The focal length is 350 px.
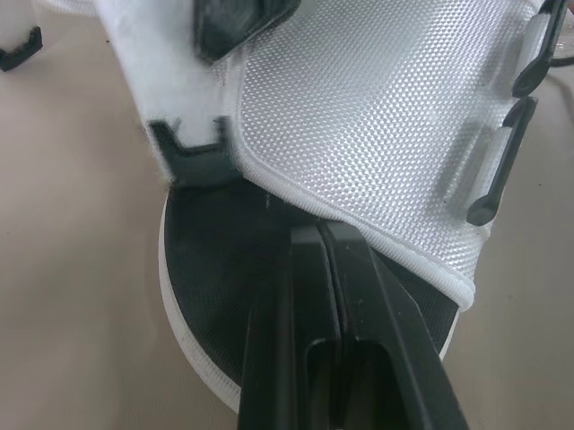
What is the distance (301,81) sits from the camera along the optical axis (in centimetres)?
10.1

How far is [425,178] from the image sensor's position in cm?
10.6

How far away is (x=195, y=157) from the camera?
0.088 m

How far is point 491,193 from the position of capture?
0.100 m

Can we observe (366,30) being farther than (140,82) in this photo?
Yes

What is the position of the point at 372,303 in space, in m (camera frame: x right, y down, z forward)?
(0.015, 0.015, 0.061)

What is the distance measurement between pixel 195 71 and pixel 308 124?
1.30 inches

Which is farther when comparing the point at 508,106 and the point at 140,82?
the point at 508,106

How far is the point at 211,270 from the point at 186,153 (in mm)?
32

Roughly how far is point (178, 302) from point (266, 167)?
4.3cm

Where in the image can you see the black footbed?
(225,243)

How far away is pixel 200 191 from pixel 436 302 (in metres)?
0.074

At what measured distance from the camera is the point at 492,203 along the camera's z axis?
100mm

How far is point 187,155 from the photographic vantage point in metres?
0.088

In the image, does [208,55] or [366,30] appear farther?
[366,30]

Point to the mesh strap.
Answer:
(377,117)

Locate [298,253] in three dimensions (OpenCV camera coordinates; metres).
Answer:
(0.002, 0.008, 0.071)

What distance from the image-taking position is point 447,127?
0.370ft

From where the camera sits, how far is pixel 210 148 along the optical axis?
0.089 meters
